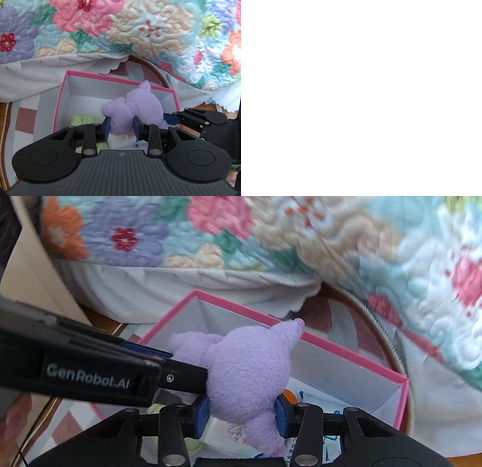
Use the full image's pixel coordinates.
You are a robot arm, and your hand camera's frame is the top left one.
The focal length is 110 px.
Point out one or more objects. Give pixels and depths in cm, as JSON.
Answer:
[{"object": "floral quilt", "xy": [135, 30], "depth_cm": 18.0}, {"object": "grey sheet", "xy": [37, 72], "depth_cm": 22.3}]

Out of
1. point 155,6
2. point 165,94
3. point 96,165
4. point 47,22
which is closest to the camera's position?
point 96,165

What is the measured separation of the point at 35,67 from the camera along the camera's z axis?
213 mm

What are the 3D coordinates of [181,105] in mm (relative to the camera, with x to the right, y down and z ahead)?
(234, 50, 396)

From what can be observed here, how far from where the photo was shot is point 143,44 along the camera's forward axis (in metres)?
0.21

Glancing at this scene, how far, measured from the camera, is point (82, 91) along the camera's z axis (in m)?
0.29

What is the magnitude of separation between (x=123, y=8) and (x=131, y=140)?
26.5 cm

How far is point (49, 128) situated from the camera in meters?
0.23

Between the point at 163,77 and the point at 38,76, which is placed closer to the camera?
the point at 38,76

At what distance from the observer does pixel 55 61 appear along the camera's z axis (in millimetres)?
234

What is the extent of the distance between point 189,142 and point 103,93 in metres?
0.26

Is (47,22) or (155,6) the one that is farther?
(47,22)

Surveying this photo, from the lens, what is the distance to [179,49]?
19.3cm

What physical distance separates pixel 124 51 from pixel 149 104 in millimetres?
151

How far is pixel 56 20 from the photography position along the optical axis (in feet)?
0.56

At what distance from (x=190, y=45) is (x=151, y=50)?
0.09 metres

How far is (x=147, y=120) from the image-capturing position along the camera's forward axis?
15.7 centimetres

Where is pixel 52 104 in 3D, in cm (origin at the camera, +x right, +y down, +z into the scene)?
(-19.1, 3.0, 26.8)
